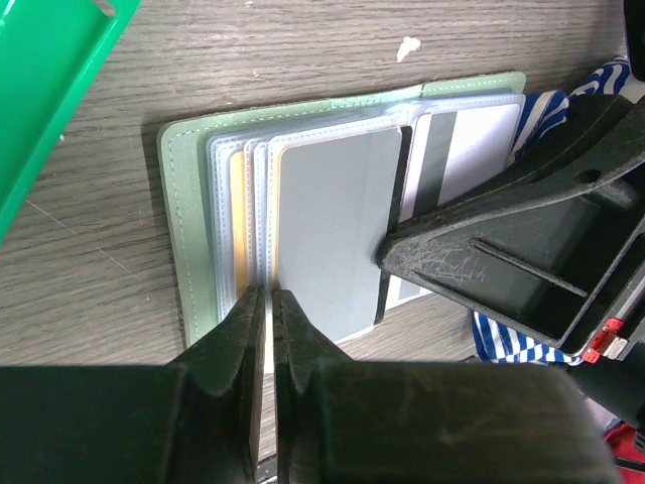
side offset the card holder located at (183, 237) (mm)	left by 26
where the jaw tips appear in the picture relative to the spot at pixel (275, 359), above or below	above
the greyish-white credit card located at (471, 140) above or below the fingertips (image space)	above
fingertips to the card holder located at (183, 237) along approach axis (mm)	8
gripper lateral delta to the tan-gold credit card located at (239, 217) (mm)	left by 8
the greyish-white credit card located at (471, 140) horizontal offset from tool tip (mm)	right by 81
